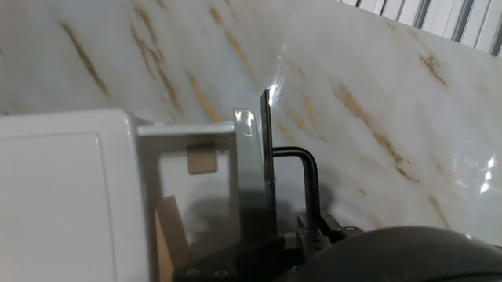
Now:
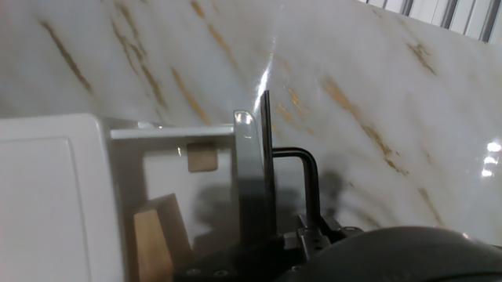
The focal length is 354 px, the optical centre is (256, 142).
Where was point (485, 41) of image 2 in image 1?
[495, 54]
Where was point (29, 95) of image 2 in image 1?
[46, 95]
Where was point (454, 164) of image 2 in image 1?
[464, 174]
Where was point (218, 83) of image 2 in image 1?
[233, 88]
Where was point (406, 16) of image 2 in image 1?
[419, 28]
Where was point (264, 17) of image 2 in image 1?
[280, 26]
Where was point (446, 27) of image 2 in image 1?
[457, 40]
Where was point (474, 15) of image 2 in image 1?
[484, 29]
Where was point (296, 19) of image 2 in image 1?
[311, 28]
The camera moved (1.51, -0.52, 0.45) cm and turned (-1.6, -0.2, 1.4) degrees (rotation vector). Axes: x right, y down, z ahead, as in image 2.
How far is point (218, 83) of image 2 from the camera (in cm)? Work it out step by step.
In image 1: (233, 88)
Lens distortion: small
Corrected for the turn = (233, 88) rotated by (1.6, 0.2, -1.4) degrees = (233, 78)
Parallax in x = 233 − 218 = 15 px
Pixels from centre = 233 − 256 = -23 px
Depth = (focal length × move right − pixels from centre × move ahead) ÷ parallax = (354 × 1.51 − (-23) × 0.45) ÷ 15 = (534.54 − (-10.35)) ÷ 15 = 544.89 ÷ 15 = 36.3 cm
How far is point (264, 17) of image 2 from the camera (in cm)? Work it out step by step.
In image 1: (280, 26)
Lens distortion: small
Corrected for the turn = (280, 26) rotated by (1.6, 0.2, -1.4) degrees = (278, 14)
Parallax in x = 278 − 264 = 14 px
Pixels from centre = 278 − 256 = 22 px
Depth = (focal length × move right − pixels from centre × move ahead) ÷ parallax = (354 × 1.51 − 22 × 0.45) ÷ 14 = (534.54 − 9.9) ÷ 14 = 524.64 ÷ 14 = 37.5 cm
